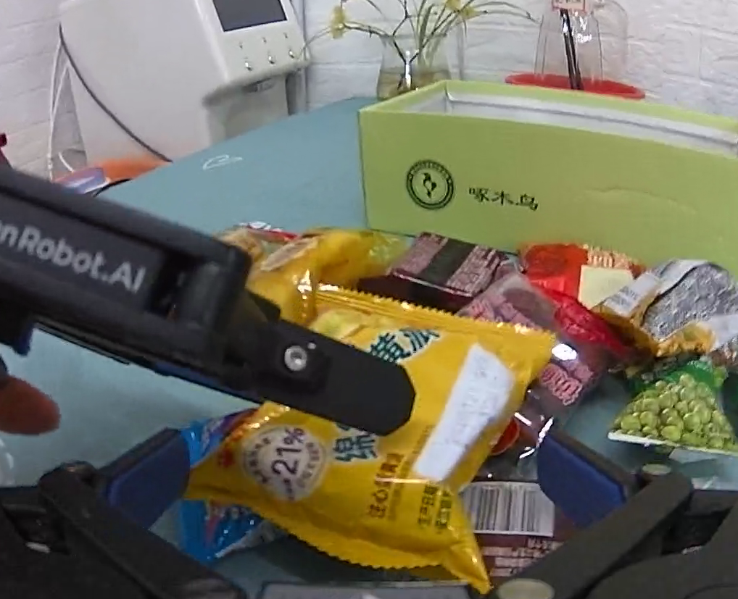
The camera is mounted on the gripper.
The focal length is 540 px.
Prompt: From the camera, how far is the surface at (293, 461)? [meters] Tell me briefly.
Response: About 0.136 m.

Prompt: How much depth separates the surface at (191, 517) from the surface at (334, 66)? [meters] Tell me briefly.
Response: The gap is 0.734 m.

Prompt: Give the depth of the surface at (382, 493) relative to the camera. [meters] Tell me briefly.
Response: About 0.129 m.

